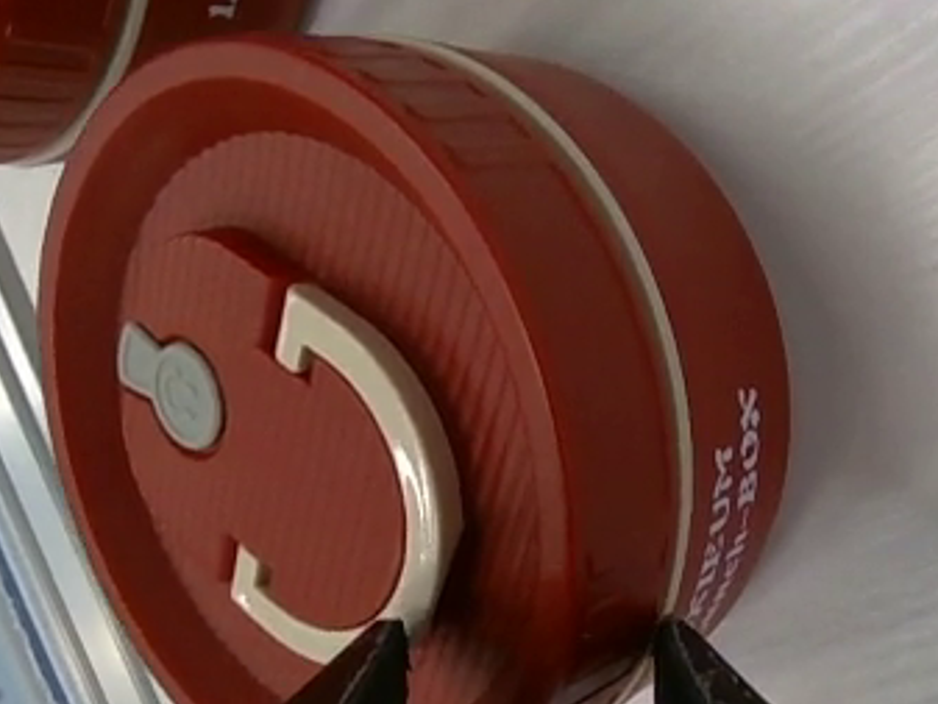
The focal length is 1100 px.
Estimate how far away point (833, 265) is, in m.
0.163
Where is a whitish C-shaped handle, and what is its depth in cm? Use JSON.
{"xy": [321, 332], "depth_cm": 14.2}
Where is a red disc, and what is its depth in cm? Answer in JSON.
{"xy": [382, 299], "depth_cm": 14.1}
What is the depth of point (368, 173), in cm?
13.7
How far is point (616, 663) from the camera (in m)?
0.141
